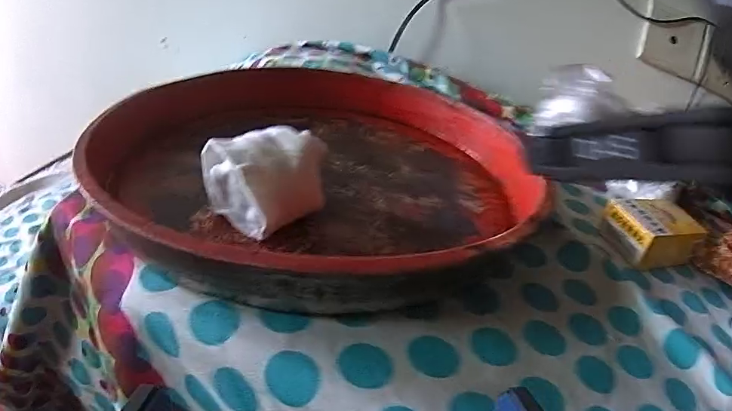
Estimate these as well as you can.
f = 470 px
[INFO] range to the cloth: 243 mm.
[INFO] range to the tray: 391 mm.
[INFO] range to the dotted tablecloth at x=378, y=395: 182 mm.
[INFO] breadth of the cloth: 67 mm.
